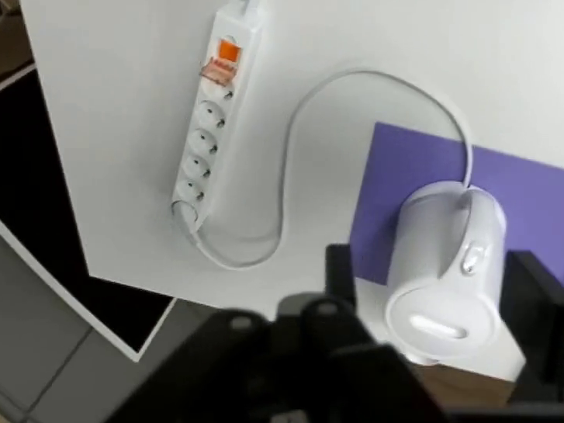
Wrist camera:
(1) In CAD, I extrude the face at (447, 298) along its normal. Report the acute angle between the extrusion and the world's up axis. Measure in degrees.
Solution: 3
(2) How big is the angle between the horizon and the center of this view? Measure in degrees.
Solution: 49
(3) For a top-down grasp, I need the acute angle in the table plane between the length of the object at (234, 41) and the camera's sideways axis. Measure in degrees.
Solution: 72
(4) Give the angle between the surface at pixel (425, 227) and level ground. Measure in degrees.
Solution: 90
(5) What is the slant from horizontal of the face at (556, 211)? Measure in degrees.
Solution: 0
